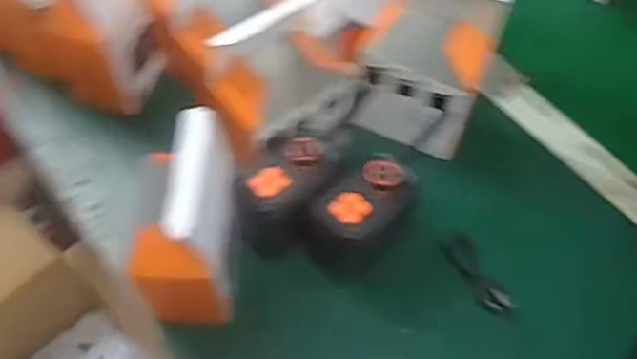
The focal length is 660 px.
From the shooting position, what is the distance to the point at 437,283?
0.583 metres

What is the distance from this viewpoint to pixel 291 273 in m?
0.585

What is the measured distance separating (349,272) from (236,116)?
0.169 m

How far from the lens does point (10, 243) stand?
1113 millimetres

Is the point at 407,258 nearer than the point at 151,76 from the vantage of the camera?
Yes

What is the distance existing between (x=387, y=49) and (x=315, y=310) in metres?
0.239

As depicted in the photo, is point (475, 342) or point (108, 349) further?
point (108, 349)

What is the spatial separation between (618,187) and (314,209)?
29.0cm

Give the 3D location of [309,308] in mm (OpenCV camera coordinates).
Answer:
(-8, 115, 596)

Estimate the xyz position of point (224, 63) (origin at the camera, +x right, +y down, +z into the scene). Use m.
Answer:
(-0.075, -0.092, 0.523)

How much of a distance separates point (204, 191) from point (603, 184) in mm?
376

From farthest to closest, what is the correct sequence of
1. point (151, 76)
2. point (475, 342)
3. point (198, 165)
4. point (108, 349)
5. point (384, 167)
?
1. point (108, 349)
2. point (151, 76)
3. point (475, 342)
4. point (384, 167)
5. point (198, 165)

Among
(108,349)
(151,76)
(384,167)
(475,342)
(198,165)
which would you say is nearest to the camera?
(198,165)

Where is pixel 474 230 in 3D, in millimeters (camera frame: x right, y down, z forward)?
(136, 44, 584)

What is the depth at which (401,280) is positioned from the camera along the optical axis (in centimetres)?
58.6

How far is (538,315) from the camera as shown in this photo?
56.9 centimetres

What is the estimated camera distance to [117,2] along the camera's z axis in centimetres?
54.7

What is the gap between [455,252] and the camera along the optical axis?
582mm

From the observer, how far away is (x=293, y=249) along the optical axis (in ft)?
1.899

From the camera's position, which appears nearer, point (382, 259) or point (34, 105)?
point (382, 259)

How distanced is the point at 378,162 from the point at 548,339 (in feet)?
0.695

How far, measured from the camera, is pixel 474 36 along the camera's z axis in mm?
538

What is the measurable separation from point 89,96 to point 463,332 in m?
0.407
